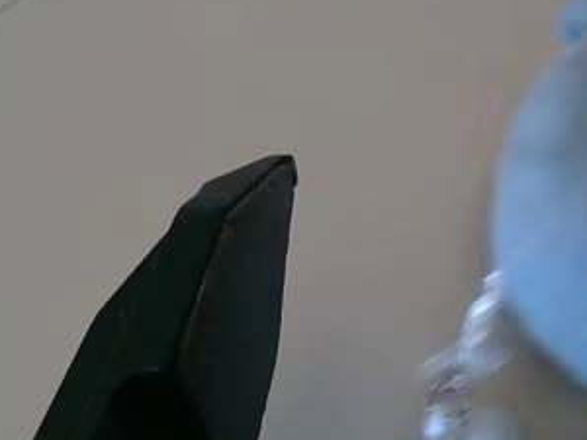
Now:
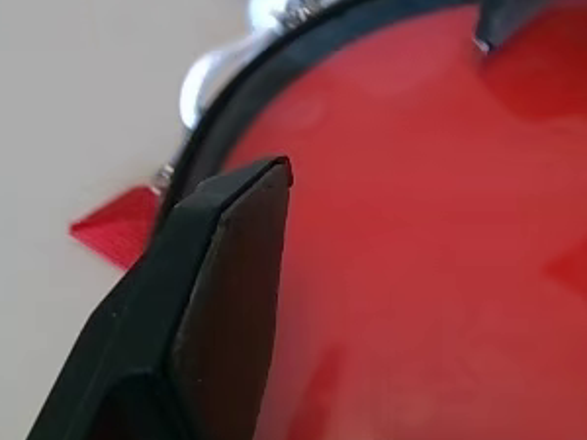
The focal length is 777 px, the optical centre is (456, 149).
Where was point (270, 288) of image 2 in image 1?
on the gripper
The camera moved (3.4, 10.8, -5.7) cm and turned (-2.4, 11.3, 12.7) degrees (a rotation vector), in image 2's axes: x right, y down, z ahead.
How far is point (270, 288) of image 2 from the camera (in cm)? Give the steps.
Same point in image 1: it moves with the camera, so can't triangulate
Depth ≈ 11.5 cm
